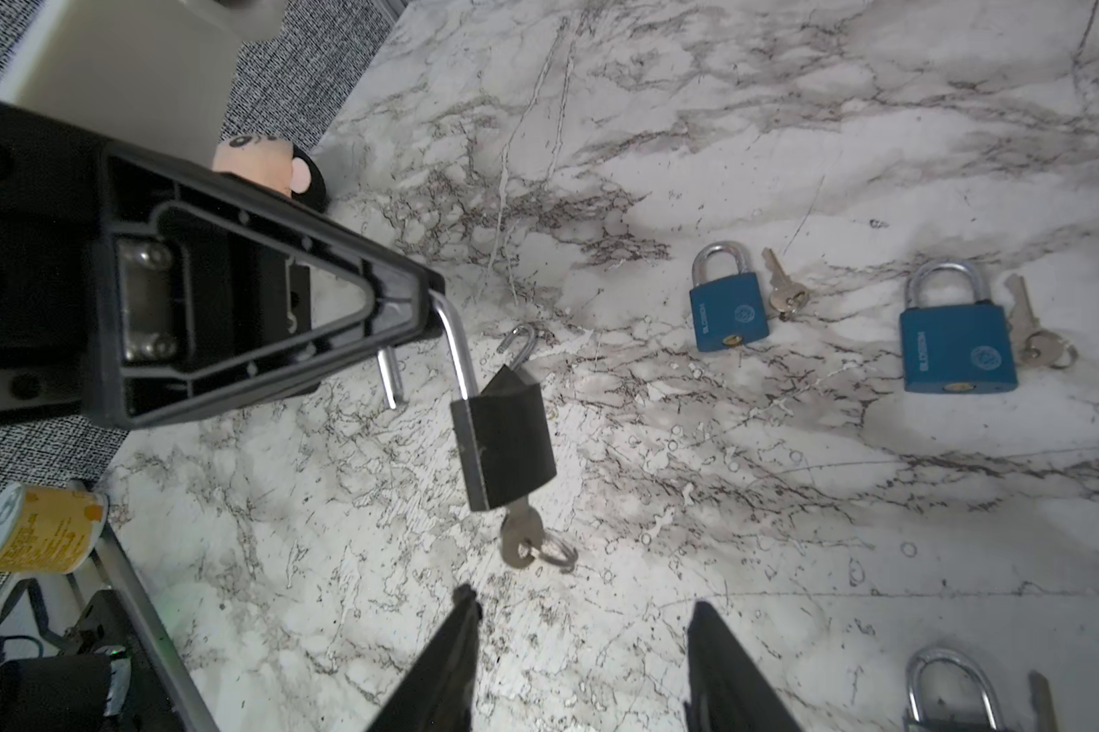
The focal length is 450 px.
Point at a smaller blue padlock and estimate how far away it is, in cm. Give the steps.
Location: (727, 306)
Opposite edges: (691, 301), (759, 288)
Size in pixels = √((759 − 691)² + (301 − 288)²) = 69 px
True size ≈ 3.6 cm
Distance from the camera = focal length × true size / size in pixels = 450 × 3.6 / 69 = 23.5 cm
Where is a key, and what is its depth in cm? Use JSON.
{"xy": [790, 294], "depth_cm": 24.2}
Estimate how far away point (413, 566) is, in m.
0.281
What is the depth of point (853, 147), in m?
0.261
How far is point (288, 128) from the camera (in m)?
0.621
